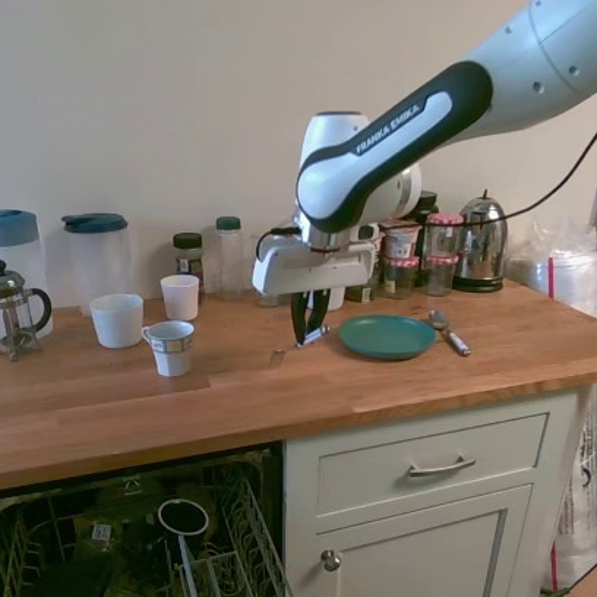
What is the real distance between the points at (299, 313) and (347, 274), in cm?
9.7
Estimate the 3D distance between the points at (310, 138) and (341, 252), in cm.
17.6
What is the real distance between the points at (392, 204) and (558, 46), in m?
0.251
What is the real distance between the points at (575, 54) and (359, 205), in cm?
25.0
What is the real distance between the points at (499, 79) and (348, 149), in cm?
16.7
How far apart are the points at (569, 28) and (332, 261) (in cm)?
43.8
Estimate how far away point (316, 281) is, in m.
0.893
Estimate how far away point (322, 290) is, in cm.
91.6
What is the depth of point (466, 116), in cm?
57.9
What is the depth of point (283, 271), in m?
0.857
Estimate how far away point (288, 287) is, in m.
0.875
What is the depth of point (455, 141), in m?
0.608
